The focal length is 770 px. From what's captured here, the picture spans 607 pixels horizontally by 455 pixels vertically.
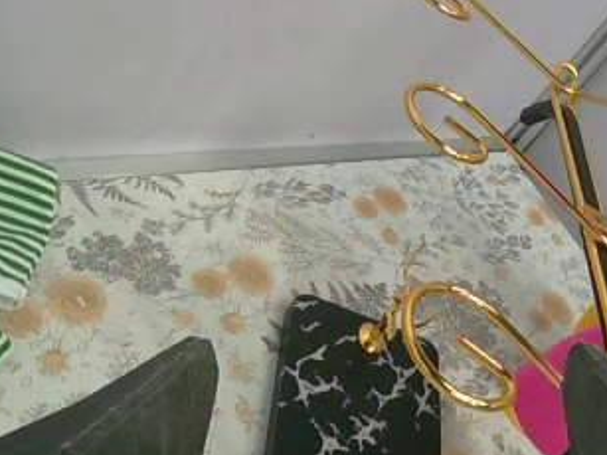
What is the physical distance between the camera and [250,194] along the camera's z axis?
71.3cm

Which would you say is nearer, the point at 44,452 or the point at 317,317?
the point at 44,452

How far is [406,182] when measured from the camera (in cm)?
84.0

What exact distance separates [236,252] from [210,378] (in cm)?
51.3

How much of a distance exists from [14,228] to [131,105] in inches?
5.72

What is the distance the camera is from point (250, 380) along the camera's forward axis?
0.581 meters

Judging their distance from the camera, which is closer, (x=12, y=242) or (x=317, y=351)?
(x=12, y=242)

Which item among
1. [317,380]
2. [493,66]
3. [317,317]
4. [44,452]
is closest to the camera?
[44,452]

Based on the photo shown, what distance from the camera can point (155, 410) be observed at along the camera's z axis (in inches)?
4.58

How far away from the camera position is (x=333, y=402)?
0.576 m

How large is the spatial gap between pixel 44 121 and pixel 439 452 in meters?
0.398

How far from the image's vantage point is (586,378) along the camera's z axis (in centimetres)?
12.4

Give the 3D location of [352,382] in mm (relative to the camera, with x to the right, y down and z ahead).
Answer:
(39, 121, 596)

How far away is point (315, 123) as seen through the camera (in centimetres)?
79.9

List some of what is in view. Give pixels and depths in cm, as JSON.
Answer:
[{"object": "rack", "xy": [582, 198], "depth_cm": 40.5}]

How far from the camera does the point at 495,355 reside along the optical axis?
2.359 ft

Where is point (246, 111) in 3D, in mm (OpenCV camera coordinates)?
(-51, -106, 729)

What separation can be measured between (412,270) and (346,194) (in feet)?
0.332
